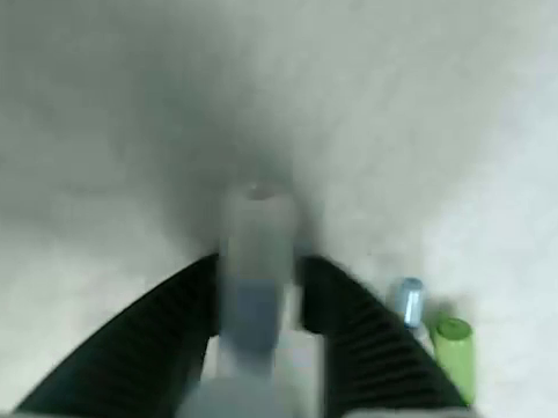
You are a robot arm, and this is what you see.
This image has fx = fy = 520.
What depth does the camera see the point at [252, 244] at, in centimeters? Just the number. 12.6
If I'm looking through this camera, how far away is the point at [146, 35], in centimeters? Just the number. 10.3
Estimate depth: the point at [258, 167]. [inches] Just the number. 4.7
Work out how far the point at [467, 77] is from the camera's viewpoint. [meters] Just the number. 0.113
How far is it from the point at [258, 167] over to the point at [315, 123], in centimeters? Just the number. 1.6
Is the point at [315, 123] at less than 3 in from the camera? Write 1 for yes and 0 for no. 0
